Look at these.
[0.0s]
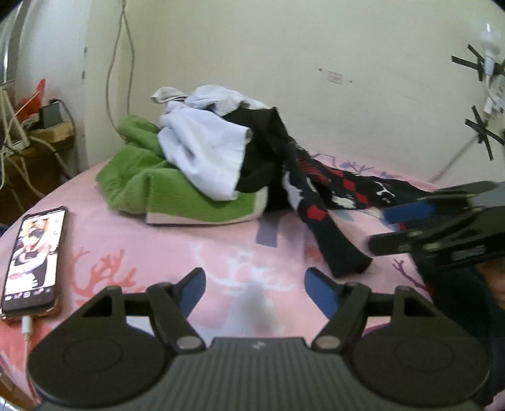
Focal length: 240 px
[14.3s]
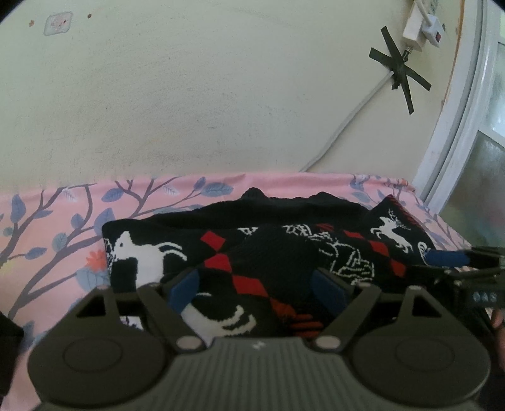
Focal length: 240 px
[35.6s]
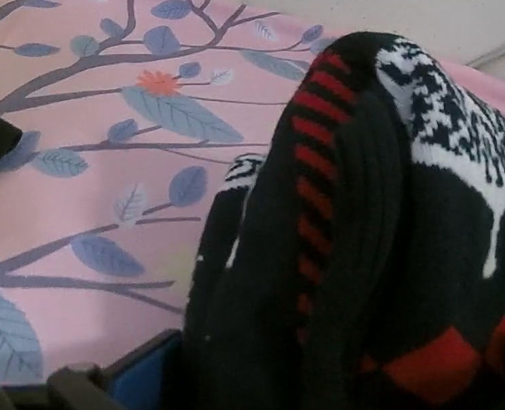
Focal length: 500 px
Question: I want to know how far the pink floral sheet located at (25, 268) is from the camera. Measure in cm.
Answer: 15.9

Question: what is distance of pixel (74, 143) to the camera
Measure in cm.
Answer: 21.5

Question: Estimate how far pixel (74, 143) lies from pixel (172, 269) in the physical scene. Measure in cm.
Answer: 7.9

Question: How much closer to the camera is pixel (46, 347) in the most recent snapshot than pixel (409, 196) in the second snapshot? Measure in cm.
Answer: 30.4

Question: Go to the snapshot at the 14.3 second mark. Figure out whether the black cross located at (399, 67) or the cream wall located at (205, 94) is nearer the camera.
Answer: cream wall

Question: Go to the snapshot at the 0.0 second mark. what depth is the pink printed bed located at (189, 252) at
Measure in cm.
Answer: 21.1

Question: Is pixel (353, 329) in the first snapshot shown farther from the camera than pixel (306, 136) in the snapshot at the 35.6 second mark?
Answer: no

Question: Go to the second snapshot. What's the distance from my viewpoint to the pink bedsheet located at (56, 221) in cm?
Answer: 18.3

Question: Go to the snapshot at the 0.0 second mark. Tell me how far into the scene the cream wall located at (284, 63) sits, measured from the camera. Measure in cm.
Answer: 50.2

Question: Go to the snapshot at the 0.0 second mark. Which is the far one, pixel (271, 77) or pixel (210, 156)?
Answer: pixel (271, 77)

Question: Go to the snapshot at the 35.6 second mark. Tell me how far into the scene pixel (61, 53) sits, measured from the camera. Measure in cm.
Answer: 26.9

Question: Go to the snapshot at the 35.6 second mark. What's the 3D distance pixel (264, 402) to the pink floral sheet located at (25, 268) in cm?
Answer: 9.9

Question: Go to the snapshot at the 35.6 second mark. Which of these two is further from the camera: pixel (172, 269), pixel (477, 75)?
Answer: pixel (477, 75)

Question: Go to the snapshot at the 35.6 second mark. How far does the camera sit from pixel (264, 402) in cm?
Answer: 10.8

